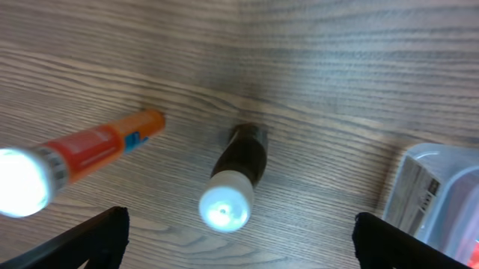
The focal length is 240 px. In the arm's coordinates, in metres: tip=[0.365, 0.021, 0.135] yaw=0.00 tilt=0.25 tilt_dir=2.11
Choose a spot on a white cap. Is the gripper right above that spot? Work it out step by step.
White cap: pixel (227, 198)
Where the gripper would land: (248, 176)
Error right in the image ≈ -0.009 m
Error up in the image ≈ -0.007 m
Image right, in the arm's axes = (cos(yaw), sin(yaw)) = (cos(0.00), sin(0.00)) = (1.000, 0.000)
Image up, in the arm's axes = (-sin(yaw), cos(yaw)) = (0.000, 1.000)
Move = error right × image right + error up × image up = -0.009 × (1.000, 0.000) + (-0.007) × (0.000, 1.000) = (-0.009, -0.007) m
Target = tip + move = (0.365, 0.021) + (-0.009, -0.007) = (0.356, 0.014) m
Length of the move = √((-0.009)² + (-0.007)²) = 0.011 m
Lined up (within 0.02 m)? 0.011 < 0.02, so yes
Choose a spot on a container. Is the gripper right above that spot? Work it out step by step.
Container: pixel (46, 167)
Where the gripper would land: (248, 176)
Error right in the image ≈ -0.092 m
Error up in the image ≈ 0.013 m
Image right, in the arm's axes = (cos(yaw), sin(yaw)) = (cos(0.00), sin(0.00)) = (1.000, 0.000)
Image up, in the arm's axes = (-sin(yaw), cos(yaw)) = (0.000, 1.000)
Move = error right × image right + error up × image up = -0.092 × (1.000, 0.000) + 0.013 × (0.000, 1.000) = (-0.092, 0.013) m
Target = tip + move = (0.365, 0.021) + (-0.092, 0.013) = (0.273, 0.034) m
Length of the move = √((-0.092)² + 0.013²) = 0.093 m
Lined up (within 0.02 m)? 0.093 ≥ 0.02, so no
